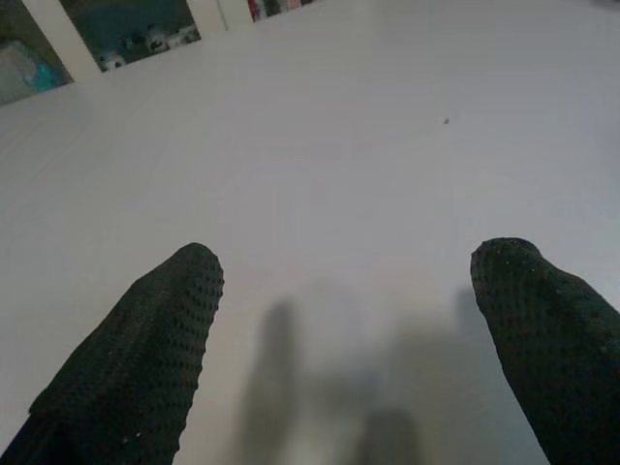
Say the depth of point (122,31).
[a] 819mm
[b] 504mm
a

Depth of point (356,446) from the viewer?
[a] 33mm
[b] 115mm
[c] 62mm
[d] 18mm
b

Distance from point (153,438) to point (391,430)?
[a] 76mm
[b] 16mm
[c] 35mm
a

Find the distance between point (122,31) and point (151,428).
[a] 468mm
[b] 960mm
b

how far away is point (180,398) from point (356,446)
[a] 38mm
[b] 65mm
b

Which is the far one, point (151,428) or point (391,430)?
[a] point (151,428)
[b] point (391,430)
b

